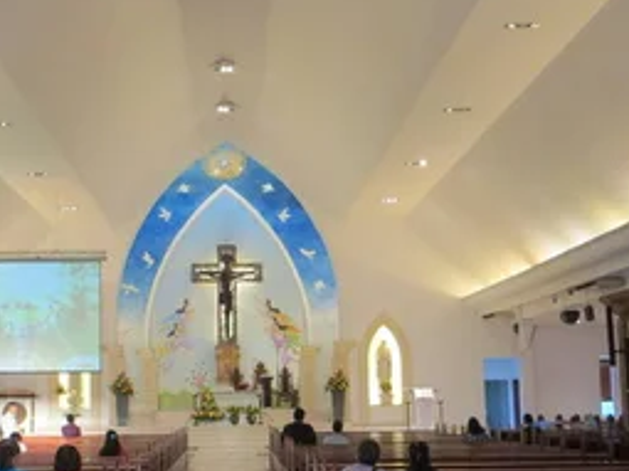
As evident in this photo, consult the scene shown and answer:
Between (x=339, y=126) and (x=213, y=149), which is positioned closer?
(x=339, y=126)

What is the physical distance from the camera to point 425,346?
64.3 ft

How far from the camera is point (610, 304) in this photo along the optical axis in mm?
14709

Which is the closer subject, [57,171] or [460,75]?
[460,75]

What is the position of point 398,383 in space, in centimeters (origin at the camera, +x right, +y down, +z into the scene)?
(156, 280, 1954)

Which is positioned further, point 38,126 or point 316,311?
point 316,311

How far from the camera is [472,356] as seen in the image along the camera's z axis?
773 inches

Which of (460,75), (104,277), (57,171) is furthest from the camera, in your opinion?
(104,277)

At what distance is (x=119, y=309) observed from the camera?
19499 mm

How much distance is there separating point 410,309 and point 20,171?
884cm

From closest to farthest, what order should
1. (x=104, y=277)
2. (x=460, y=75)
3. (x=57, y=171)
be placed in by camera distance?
(x=460, y=75)
(x=57, y=171)
(x=104, y=277)

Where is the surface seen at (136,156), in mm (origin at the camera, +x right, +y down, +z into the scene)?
(-2783, -1235, 15891)

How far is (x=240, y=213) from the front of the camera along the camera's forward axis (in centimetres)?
2181

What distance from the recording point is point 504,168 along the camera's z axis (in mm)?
12839

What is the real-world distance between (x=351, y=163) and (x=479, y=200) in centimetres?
216

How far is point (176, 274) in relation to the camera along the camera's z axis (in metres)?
22.1

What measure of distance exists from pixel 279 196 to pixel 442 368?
15.0 feet

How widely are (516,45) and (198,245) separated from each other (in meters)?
13.4

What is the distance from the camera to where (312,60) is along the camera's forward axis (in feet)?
38.8

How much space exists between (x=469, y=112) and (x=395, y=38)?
207cm

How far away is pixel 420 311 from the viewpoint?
64.7 feet

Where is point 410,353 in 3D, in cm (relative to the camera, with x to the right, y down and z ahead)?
(179, 224, 1957)

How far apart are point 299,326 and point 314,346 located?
58.2 inches
